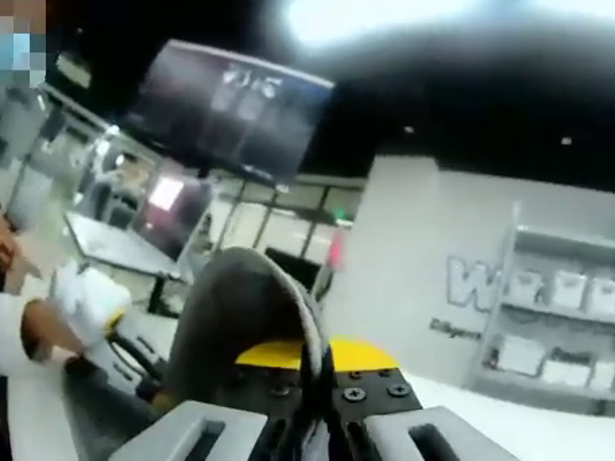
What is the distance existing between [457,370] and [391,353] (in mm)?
699

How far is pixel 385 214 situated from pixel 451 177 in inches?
34.35

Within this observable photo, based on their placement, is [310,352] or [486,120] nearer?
[310,352]

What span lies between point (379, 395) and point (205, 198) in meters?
0.698

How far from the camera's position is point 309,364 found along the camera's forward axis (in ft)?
0.300

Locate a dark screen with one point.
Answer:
[224, 113]

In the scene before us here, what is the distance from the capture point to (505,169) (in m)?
2.536

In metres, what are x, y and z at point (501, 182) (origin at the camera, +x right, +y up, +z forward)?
(2.077, 0.470, 2.532)

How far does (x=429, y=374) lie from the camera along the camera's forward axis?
7.644 ft

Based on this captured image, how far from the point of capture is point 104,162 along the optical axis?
4232mm

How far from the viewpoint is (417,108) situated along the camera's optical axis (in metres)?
2.633

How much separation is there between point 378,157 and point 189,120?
299.1 cm

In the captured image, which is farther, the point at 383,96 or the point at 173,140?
the point at 383,96

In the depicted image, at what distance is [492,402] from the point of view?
703 millimetres

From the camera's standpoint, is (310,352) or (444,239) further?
(444,239)

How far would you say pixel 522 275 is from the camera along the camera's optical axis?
1772 millimetres

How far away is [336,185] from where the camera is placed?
14.404 feet

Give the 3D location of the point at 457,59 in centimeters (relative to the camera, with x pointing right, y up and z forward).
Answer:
(125.4, 138.6, 181.6)

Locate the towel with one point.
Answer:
[244, 309]
